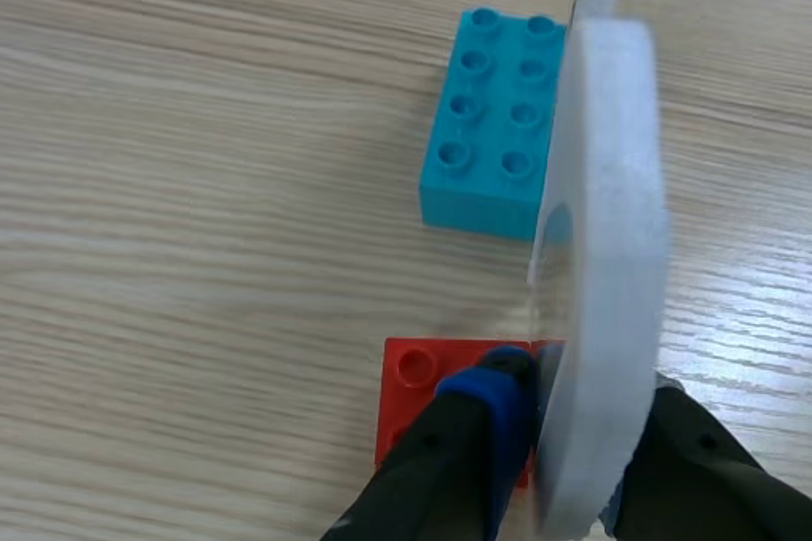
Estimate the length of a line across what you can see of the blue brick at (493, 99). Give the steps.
Real span ≈ 6.2 cm
Opposite edges: (474, 230), (506, 17)
Apparent span = √((506 − 474)² + (230 − 17)²) = 215 px
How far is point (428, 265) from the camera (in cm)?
17.4
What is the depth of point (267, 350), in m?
0.16
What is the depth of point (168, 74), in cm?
19.0
